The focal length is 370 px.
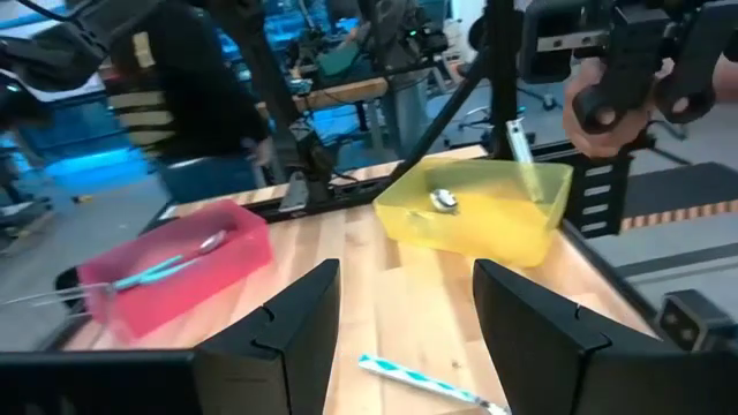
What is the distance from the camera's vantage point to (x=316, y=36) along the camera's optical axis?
1938 mm

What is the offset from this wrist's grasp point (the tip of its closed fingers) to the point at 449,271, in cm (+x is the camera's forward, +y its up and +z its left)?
(39.5, -6.2, -9.3)

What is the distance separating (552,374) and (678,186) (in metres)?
2.47

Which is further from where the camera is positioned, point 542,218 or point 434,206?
point 434,206

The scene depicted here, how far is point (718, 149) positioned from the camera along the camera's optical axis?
2331 mm

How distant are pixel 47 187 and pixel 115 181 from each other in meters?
0.77

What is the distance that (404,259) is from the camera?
544 millimetres

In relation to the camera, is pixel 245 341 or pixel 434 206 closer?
pixel 245 341

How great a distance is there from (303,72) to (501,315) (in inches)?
78.01

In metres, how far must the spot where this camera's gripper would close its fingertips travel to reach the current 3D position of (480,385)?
0.30

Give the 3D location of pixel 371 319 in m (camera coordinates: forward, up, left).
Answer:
(0.452, -0.132, 0.001)

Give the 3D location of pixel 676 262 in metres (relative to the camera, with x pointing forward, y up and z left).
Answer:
(1.549, -0.214, -1.272)

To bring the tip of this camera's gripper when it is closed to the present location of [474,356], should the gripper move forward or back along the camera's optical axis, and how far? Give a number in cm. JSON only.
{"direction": "forward", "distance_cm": 26.9}

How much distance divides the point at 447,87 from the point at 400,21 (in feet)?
4.62

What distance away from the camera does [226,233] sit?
0.70 metres

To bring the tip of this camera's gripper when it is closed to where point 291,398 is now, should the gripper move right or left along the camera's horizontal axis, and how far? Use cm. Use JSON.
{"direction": "left", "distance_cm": 2.4}

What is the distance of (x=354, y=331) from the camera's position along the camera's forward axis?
1.451ft

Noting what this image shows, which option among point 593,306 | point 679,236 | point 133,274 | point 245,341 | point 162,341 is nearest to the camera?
point 245,341

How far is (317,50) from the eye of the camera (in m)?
1.92

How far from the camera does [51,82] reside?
386 mm

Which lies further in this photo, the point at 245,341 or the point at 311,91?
the point at 311,91

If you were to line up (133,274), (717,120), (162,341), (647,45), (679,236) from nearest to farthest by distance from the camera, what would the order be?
(647,45), (162,341), (133,274), (679,236), (717,120)

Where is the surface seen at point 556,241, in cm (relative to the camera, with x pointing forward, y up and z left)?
(51.4, -4.2, -25.4)

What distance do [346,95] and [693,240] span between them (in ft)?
5.68

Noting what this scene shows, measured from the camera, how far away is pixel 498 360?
3.50 inches

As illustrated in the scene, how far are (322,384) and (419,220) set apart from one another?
1.514ft

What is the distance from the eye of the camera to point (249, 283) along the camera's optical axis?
22.42 inches
